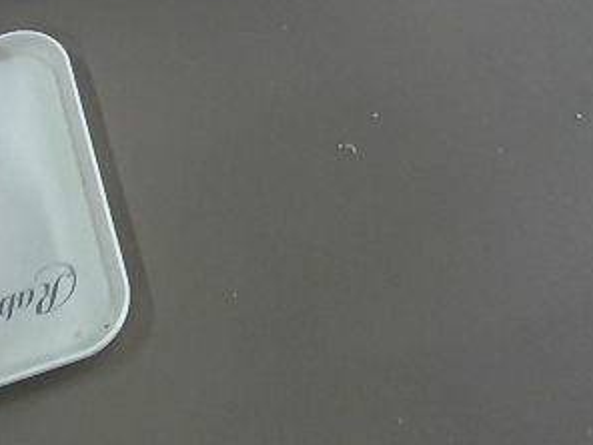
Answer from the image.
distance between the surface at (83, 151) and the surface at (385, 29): 20.2 centimetres
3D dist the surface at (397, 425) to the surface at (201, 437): 10.3 centimetres
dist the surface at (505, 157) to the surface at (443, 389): 14.2 centimetres
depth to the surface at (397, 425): 49.0 centimetres
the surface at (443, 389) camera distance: 49.6 centimetres
